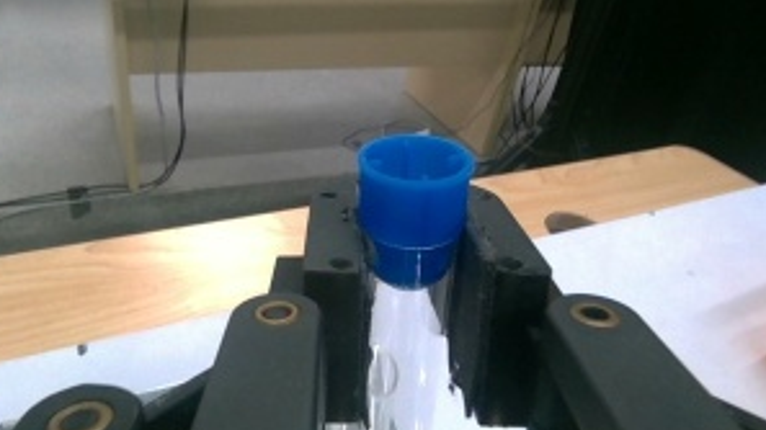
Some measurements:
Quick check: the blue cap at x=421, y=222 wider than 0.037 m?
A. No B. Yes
A
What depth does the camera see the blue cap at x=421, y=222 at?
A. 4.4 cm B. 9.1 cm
B
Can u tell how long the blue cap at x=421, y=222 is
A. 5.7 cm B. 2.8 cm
B
